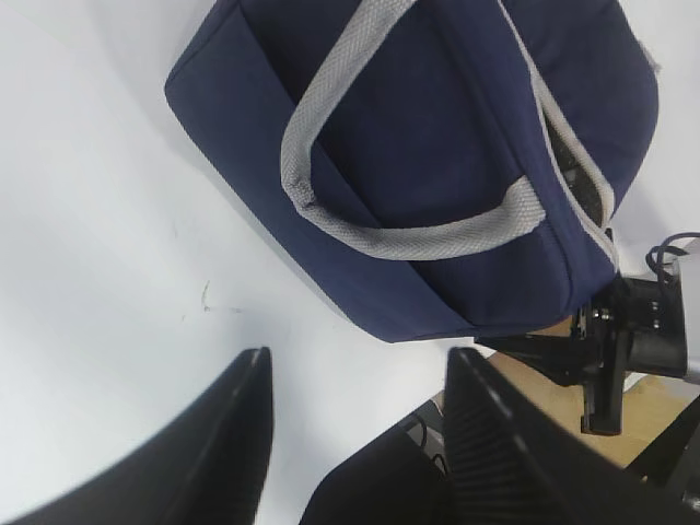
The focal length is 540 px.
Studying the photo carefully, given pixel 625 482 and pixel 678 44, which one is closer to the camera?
pixel 625 482

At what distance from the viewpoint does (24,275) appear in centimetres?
33.7

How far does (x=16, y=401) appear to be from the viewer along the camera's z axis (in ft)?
1.076

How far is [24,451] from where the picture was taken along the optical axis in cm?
32.7

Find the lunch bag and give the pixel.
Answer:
[438,164]

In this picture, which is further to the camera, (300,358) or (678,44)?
(678,44)

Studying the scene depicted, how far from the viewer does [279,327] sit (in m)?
0.390

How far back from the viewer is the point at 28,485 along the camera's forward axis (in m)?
0.326

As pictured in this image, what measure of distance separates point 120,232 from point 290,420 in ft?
0.576

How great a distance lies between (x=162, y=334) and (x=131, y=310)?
0.025 m

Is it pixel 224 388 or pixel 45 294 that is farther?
pixel 45 294

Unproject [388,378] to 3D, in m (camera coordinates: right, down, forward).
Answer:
(0.030, 0.105, 0.420)

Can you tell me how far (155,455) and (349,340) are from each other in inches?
13.31

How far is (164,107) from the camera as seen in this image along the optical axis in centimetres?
37.7

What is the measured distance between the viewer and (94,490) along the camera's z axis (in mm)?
67

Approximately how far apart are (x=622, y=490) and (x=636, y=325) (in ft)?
0.894

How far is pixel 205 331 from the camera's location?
1.217 ft

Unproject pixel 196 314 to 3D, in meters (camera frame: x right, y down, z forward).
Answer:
(-0.106, 0.048, 0.370)
